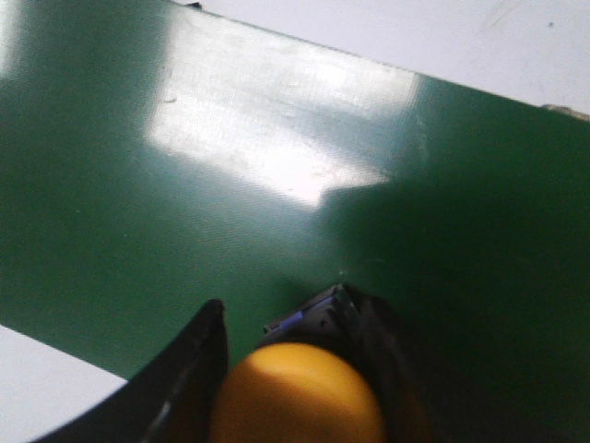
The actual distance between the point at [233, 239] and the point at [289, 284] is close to 2.8 centimeters.
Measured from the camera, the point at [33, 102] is 18.7 centimeters away.
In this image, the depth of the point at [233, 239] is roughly 17.4 centimeters.
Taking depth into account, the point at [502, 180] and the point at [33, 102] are 18.3 centimeters apart.
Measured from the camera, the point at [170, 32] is 17.6 centimeters away.
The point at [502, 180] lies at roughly 15.8 centimeters from the camera.
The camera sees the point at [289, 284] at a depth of 17.1 centimeters.
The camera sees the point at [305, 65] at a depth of 16.8 centimeters.
